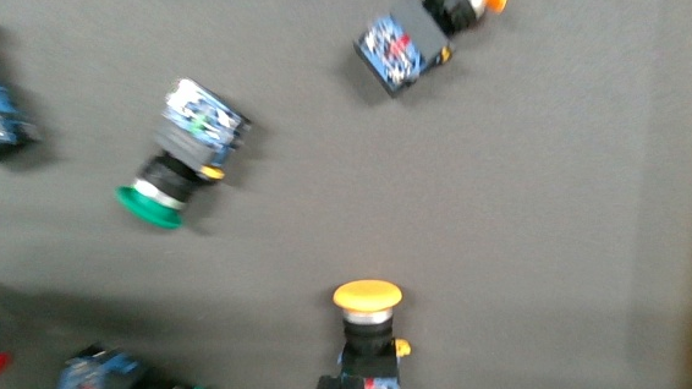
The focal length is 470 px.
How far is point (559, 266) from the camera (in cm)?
29.1
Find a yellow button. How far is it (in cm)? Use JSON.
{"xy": [367, 296], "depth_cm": 27.2}
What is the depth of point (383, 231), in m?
0.289
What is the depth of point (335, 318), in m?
0.298
